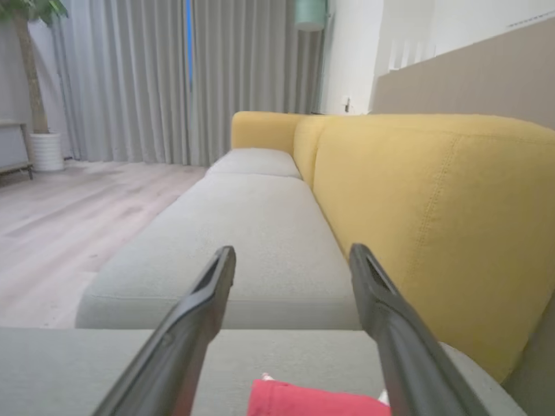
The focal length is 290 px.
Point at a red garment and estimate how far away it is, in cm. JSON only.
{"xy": [278, 399], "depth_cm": 21.5}
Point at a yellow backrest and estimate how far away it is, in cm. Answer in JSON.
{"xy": [453, 189], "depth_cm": 42.5}
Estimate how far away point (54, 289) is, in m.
1.04
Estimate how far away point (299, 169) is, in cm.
192.1
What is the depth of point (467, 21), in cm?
117.8
